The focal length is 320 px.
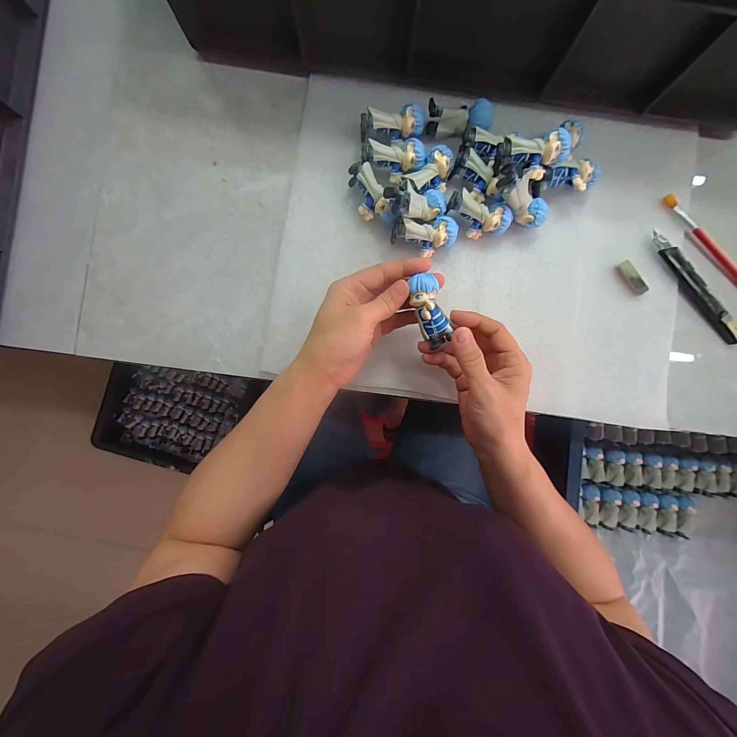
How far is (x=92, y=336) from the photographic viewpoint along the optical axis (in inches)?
12.69

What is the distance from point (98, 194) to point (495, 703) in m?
0.506

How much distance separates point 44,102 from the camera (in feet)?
1.090

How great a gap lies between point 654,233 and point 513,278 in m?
0.150

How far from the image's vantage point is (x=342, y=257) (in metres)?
0.327

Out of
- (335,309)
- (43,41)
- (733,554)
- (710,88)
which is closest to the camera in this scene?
(335,309)

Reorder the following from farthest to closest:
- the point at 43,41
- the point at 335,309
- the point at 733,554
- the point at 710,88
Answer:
the point at 733,554 → the point at 43,41 → the point at 710,88 → the point at 335,309

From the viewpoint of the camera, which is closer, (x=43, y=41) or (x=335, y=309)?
(x=335, y=309)

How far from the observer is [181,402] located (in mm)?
1012

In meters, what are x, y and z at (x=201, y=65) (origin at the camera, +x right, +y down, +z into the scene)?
(-0.175, -0.318, 0.338)

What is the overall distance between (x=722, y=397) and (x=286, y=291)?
463 millimetres

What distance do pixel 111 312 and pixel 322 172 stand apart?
0.835ft

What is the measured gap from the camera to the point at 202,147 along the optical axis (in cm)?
33.3

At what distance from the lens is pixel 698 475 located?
51.9cm

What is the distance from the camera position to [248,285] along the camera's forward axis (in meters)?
0.327

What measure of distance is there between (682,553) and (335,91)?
82.0 centimetres

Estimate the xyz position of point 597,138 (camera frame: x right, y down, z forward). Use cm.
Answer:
(24.0, -24.2, 33.8)

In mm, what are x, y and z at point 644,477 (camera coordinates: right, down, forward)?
(447, 177, 520)

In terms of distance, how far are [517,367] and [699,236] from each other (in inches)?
10.41

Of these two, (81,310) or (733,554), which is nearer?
(81,310)

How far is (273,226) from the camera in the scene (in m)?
0.327

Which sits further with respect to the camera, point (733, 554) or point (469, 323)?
point (733, 554)

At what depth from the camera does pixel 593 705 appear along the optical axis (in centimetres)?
15.9
